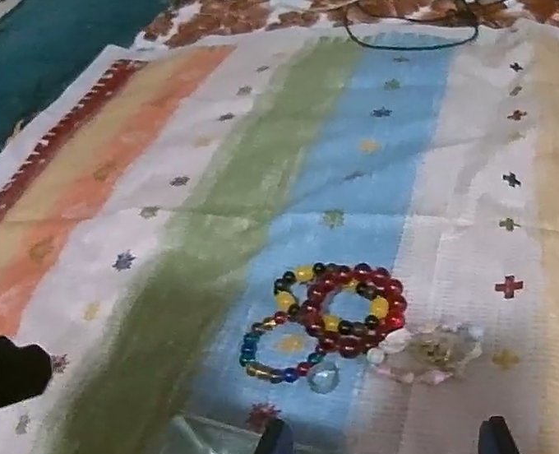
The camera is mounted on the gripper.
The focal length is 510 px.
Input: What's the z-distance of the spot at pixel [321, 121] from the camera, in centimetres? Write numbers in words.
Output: Fifty-four centimetres.
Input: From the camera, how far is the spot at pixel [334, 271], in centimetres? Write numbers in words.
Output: Thirty-seven centimetres.
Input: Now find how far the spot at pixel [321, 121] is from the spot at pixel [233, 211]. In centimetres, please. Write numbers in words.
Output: Fifteen centimetres.
